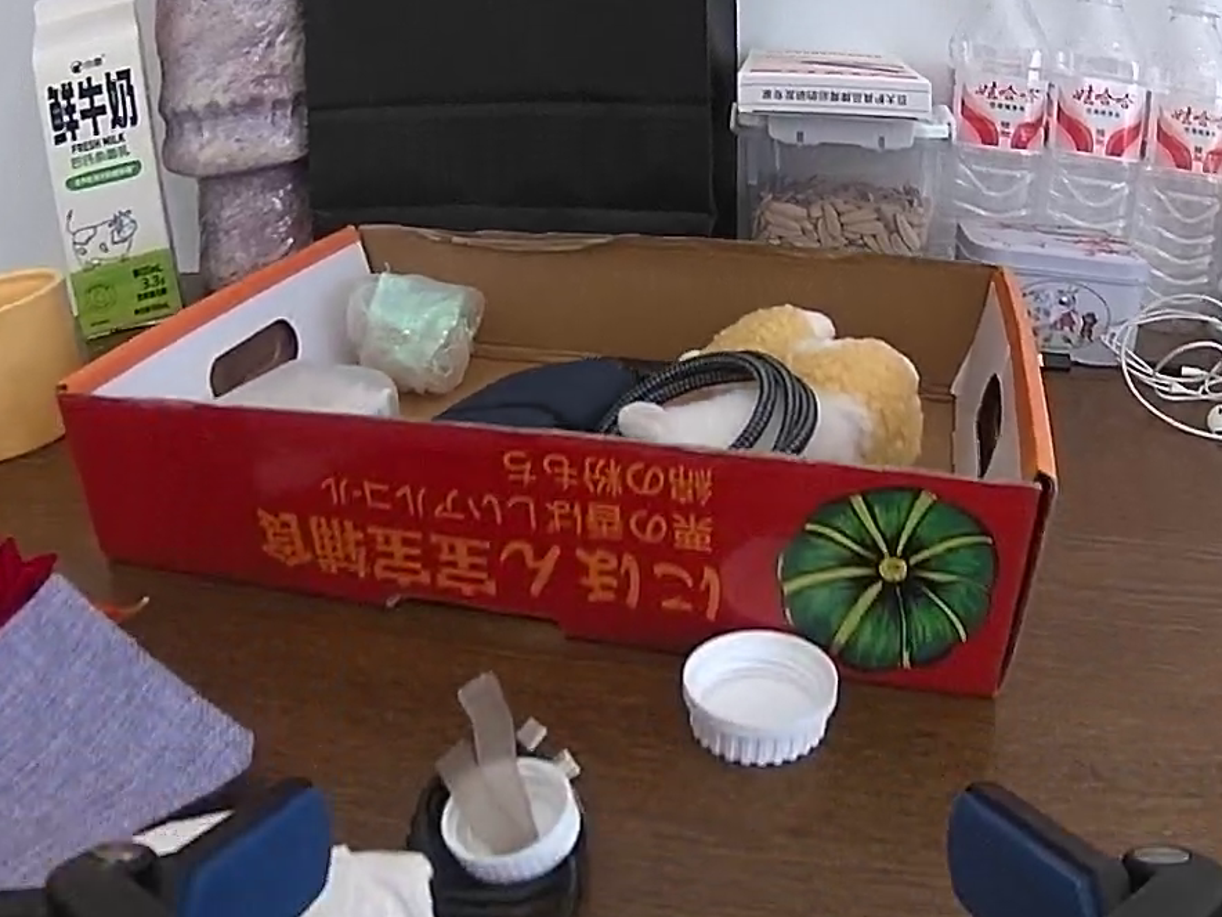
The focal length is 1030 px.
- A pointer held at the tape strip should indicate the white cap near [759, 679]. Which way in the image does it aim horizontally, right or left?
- right
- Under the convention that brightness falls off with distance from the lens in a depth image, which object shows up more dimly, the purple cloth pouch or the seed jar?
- the seed jar
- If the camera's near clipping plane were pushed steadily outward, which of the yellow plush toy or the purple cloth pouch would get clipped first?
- the purple cloth pouch
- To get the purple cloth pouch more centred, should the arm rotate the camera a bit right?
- no
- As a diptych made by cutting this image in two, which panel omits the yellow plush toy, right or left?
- left
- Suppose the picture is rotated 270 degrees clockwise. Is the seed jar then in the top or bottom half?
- top
